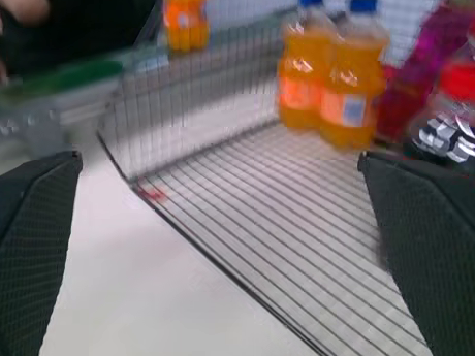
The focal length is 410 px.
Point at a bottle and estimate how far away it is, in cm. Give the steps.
Location: (310, 32)
Edge pixels: (283, 56), (331, 63)
Size in pixels = √((331 - 283)² + (63 - 56)²) = 49 px
Real size ≈ 5.6 cm
Depth = focal length · real size / size in pixels = 410 · 5.6 / 49 = 46.9 cm
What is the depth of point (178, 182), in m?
0.419
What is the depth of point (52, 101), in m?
0.448
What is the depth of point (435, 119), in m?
0.250
